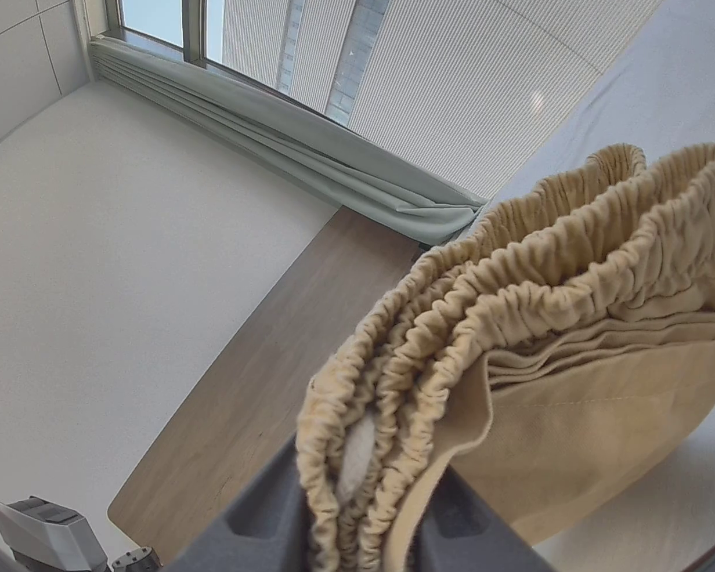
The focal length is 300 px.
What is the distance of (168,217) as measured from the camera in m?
1.115

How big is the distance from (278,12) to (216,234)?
3.114 feet

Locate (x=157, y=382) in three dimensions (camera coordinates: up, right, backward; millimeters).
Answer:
(-319, -643, -843)

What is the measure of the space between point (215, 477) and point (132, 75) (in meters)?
1.958

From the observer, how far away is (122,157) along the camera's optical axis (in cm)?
117.4

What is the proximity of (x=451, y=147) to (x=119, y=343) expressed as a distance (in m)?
1.381

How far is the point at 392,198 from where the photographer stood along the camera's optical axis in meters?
1.139

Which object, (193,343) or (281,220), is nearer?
(193,343)

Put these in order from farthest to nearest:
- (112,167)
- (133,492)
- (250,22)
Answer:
(112,167)
(250,22)
(133,492)

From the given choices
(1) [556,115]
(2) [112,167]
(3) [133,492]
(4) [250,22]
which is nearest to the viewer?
(3) [133,492]

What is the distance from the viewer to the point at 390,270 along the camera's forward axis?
4.030ft

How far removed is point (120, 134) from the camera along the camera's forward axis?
1.230 meters

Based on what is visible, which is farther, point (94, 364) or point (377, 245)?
point (377, 245)

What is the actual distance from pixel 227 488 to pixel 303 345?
507 millimetres

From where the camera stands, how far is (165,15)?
3.579ft

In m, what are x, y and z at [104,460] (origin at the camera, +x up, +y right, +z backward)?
(-0.547, -0.769, -0.677)

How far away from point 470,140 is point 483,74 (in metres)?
0.238

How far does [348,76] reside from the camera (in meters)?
1.007

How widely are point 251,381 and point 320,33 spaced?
1275mm

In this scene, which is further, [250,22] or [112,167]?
[112,167]

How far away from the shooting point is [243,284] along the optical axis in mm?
1084

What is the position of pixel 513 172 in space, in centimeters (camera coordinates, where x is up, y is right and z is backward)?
(40.9, 57.3, -98.1)

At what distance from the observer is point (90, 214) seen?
1013 mm
